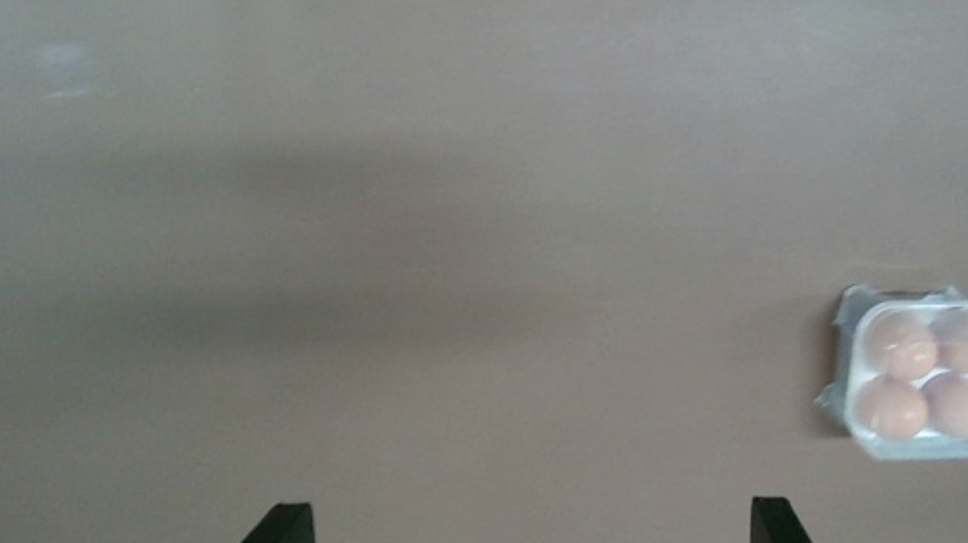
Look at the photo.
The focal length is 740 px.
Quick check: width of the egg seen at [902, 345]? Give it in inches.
Approximately 1.7 in.
